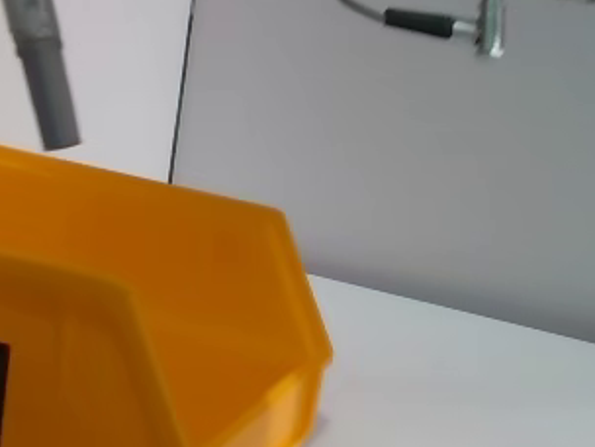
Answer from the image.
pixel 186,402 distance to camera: 0.552 metres
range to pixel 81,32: 0.736 metres
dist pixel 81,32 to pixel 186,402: 0.281 metres
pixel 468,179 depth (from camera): 0.854 metres
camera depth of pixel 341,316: 0.804 metres
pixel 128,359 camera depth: 0.431 metres
